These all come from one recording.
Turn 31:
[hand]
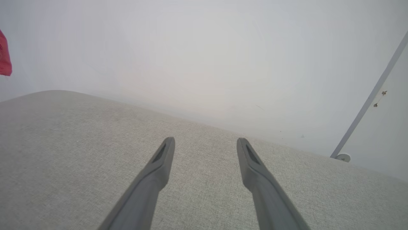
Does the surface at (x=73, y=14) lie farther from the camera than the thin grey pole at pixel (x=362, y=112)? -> yes
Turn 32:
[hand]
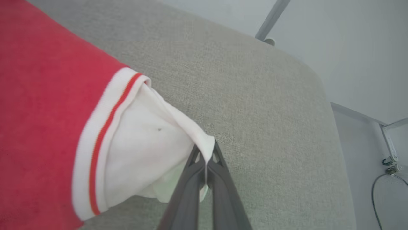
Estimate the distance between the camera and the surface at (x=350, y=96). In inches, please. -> 27.6in
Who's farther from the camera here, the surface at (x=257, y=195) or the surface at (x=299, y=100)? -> the surface at (x=299, y=100)
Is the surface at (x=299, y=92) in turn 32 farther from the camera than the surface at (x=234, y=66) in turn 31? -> no
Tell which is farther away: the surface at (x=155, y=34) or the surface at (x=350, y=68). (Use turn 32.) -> the surface at (x=350, y=68)
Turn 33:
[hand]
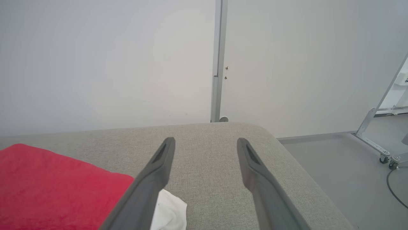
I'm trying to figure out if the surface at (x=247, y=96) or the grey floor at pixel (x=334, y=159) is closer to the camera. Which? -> the surface at (x=247, y=96)
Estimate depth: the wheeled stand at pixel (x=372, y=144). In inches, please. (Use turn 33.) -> 34.3in
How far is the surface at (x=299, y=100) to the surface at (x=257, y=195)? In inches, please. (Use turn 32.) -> 7.0in
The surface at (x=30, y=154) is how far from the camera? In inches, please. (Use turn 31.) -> 9.7in
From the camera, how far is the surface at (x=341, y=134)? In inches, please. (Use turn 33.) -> 40.0in
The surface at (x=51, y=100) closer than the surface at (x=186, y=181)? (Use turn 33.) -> no
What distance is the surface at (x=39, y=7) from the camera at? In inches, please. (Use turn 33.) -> 15.0in
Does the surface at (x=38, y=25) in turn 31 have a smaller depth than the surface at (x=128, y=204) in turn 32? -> no
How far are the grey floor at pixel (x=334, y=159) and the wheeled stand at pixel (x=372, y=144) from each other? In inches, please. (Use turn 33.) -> 11.4in
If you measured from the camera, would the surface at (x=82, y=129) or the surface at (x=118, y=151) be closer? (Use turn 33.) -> the surface at (x=118, y=151)
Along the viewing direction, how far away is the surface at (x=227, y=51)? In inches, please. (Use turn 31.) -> 16.6in
